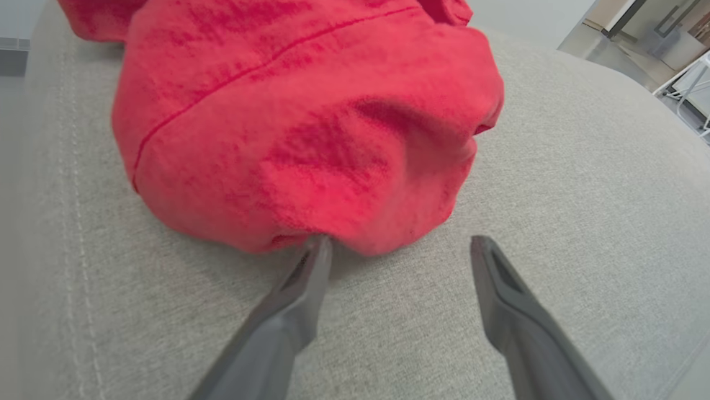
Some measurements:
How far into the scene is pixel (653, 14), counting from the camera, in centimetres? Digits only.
354.2
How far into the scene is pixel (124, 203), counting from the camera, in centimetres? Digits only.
17.8
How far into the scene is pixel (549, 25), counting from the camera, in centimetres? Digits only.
94.4
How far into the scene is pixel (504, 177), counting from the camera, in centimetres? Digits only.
26.5
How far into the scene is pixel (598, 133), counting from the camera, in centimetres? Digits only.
40.6
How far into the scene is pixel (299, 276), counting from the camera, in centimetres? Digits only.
9.3
